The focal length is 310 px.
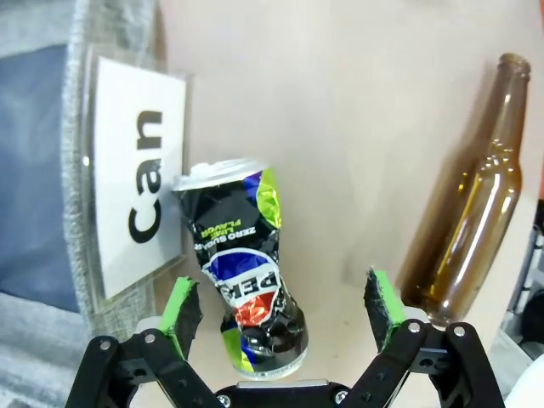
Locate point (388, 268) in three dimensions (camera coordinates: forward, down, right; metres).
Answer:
(0.217, 0.043, 0.087)

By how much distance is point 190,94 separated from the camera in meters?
0.180

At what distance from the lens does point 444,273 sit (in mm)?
179

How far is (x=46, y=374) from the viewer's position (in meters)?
0.167

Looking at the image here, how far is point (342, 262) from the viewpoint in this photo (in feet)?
0.702

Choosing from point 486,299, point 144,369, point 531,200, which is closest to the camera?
point 144,369

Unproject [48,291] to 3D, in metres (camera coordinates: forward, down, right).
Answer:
(0.205, 0.067, -0.188)

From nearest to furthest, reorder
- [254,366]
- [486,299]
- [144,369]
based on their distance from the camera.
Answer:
[144,369], [254,366], [486,299]

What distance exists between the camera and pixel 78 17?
0.088 m

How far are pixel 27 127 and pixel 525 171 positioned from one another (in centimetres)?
40.4

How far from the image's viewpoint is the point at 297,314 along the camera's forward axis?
18.5 centimetres

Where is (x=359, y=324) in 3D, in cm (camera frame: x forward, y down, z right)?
(22.9, 9.1, 6.9)

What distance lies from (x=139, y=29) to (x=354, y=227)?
183mm

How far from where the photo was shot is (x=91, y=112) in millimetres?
108

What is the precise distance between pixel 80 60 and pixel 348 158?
163 millimetres

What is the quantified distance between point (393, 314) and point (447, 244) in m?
0.106

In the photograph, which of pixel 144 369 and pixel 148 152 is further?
pixel 148 152

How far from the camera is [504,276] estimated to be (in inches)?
9.01

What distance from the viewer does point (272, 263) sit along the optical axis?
16.8cm

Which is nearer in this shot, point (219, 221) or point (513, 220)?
point (219, 221)

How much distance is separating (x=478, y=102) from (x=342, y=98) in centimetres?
11.2

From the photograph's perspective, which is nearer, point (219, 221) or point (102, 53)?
point (102, 53)

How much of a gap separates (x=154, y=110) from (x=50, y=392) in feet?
0.712
